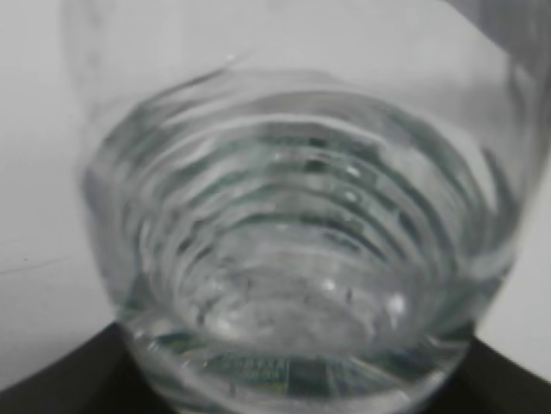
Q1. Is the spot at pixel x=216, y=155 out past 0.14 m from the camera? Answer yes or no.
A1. Yes.

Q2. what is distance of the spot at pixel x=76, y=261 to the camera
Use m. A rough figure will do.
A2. 0.19

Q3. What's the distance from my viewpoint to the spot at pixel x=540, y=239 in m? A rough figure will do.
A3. 0.21

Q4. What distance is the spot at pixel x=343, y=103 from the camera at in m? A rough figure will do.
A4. 0.31

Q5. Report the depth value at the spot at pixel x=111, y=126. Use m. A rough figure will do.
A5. 0.27

